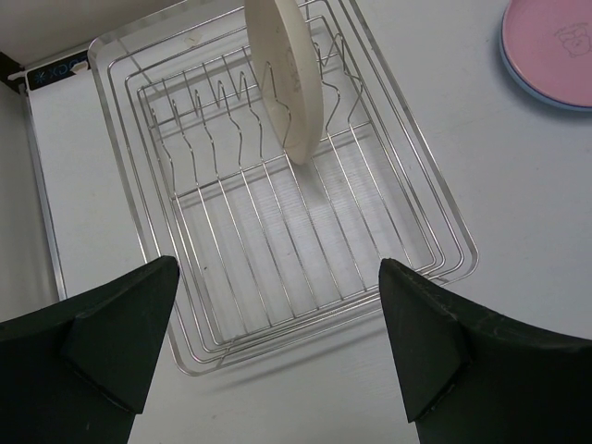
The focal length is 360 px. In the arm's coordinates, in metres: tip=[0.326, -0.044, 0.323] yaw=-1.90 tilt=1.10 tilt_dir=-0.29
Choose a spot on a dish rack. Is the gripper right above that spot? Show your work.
Dish rack: at (278, 242)
Spot straight below the gripper: (307, 292)
Offset right in the picture ≈ -0.037 m
Offset up in the picture ≈ 0.064 m
Picture right, in the arm's axes = (cos(yaw), sin(yaw)) = (cos(-1.90), sin(-1.90)) = (-0.323, -0.946)
Picture up, in the arm's axes = (-sin(yaw), cos(yaw)) = (0.946, -0.323)
Move = offset right × picture right + offset up × picture up = -0.037 × (-0.323, -0.946) + 0.064 × (0.946, -0.323) = (0.072, 0.014) m
Target = tip + move = (0.326, -0.044) + (0.072, 0.014) = (0.398, -0.030) m
Distance to move = √(0.072² + 0.014²) = 0.073 m
Lined up (within 0.02 m)? 0.073 ≥ 0.02, so no
